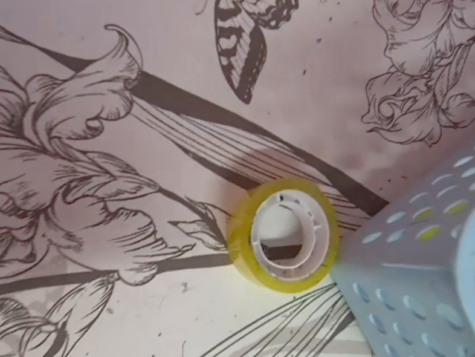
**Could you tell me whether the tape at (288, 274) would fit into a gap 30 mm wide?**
No

